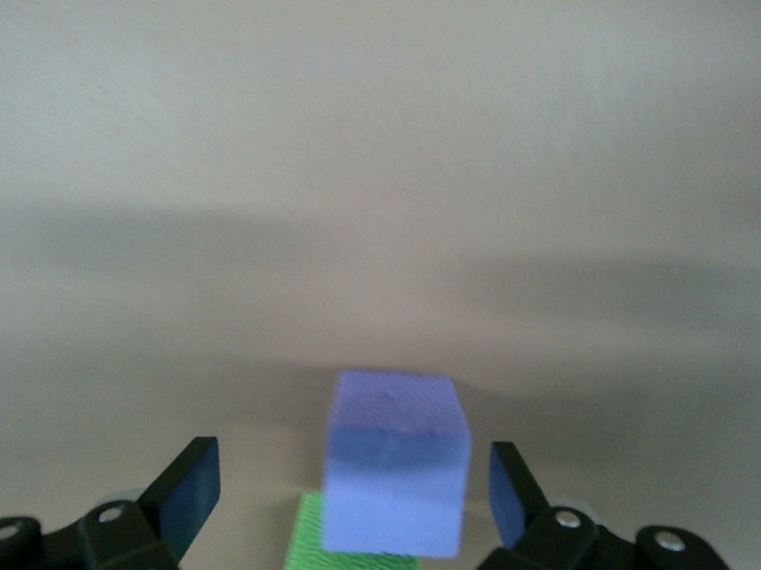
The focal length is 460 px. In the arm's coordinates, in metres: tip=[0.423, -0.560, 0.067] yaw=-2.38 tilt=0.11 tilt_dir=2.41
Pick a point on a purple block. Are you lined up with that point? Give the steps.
Purple block: at (392, 475)
Going straight down, the gripper lands at: (357, 434)
Error right in the image ~ 0.013 m
Error up in the image ~ -0.018 m
Image right, in the arm's axes = (cos(yaw), sin(yaw)) = (cos(-2.38), sin(-2.38)) = (-0.724, -0.690)
Image up, in the arm's axes = (-sin(yaw), cos(yaw)) = (0.690, -0.724)
Move = error right * image right + error up * image up = 0.013 * (-0.724, -0.690) + (-0.018) * (0.690, -0.724) = (-0.022, 0.004) m
Goal = tip + move = (0.423, -0.560) + (-0.022, 0.004) = (0.401, -0.556) m
Length of the move = sqrt((-0.022)**2 + 0.004**2) = 0.022 m
Lined up (within 0.02 m)? 0.022 >= 0.02, so no
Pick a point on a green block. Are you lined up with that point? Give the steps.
Green block: at (310, 542)
Going straight down, the gripper lands at: (357, 434)
Error right in the image ~ -0.029 m
Error up in the image ~ -0.079 m
Image right, in the arm's axes = (cos(yaw), sin(yaw)) = (cos(-2.38), sin(-2.38)) = (-0.724, -0.690)
Image up, in the arm's axes = (-sin(yaw), cos(yaw)) = (0.690, -0.724)
Move = error right * image right + error up * image up = -0.029 * (-0.724, -0.690) + (-0.079) * (0.690, -0.724) = (-0.034, 0.077) m
Goal = tip + move = (0.423, -0.560) + (-0.034, 0.077) = (0.389, -0.483) m
Length of the move = sqrt((-0.034)**2 + 0.077**2) = 0.084 m
Lined up (within 0.02 m)? 0.084 >= 0.02, so no
